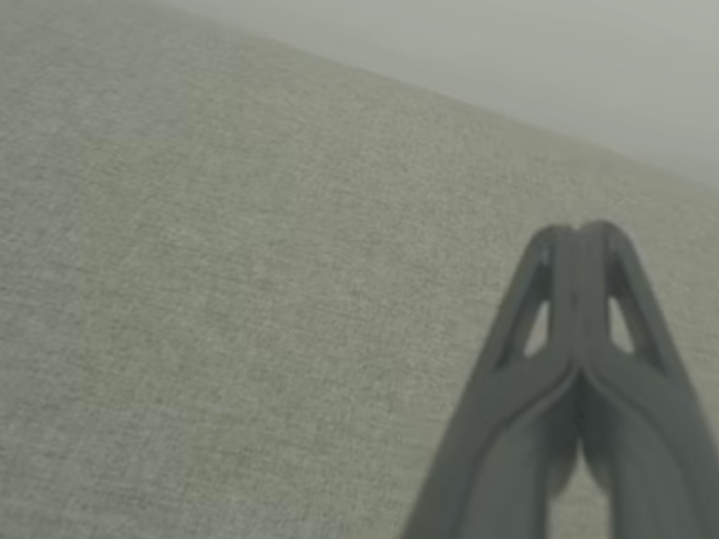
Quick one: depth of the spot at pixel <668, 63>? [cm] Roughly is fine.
61 centimetres
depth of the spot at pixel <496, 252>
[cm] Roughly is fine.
34 centimetres
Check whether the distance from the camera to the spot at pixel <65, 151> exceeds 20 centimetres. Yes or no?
yes
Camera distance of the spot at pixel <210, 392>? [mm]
261 millimetres
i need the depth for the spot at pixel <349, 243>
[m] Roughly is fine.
0.32 metres
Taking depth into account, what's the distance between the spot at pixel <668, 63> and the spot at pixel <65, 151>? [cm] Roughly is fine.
46 centimetres
